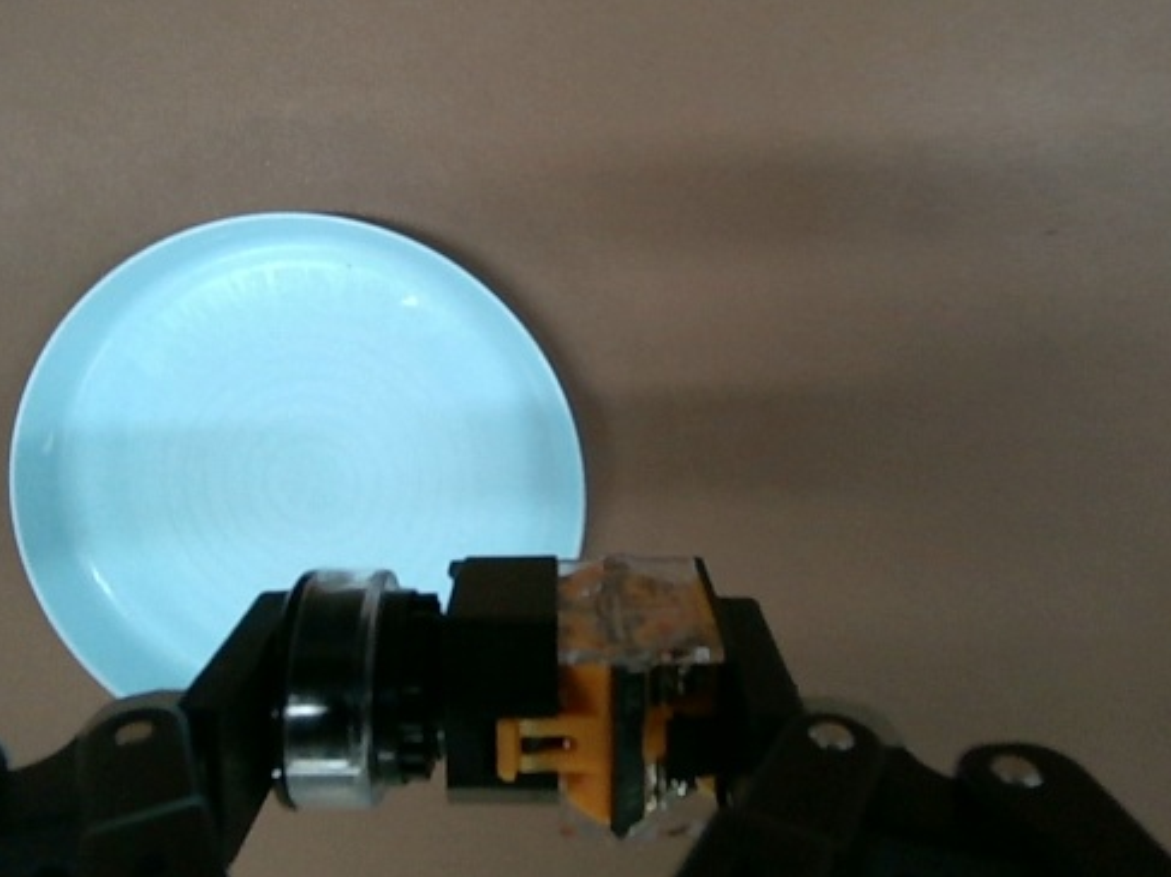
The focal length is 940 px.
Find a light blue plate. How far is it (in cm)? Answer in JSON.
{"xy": [282, 397], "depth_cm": 30.5}
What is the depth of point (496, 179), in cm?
30.4
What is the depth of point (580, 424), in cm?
31.7
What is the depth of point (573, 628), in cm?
13.3
